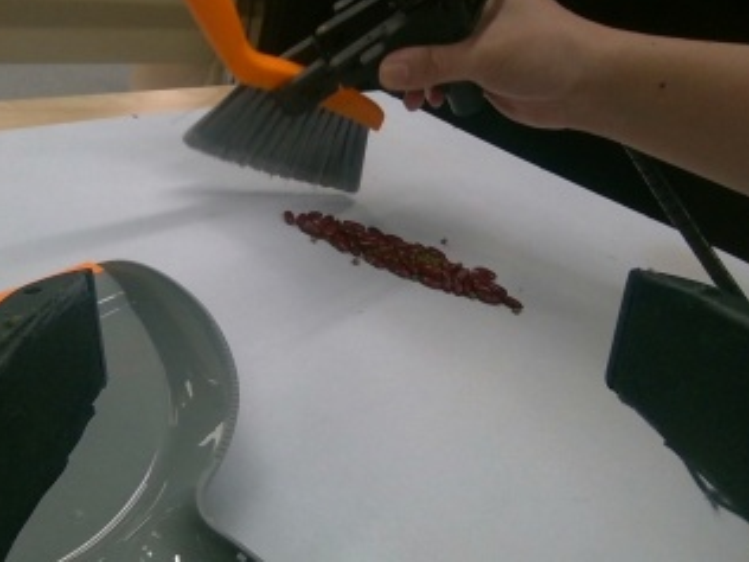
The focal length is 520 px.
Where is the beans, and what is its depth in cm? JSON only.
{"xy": [404, 254], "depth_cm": 36.6}
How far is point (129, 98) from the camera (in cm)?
53.3
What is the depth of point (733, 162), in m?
0.291
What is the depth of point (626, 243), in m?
0.494
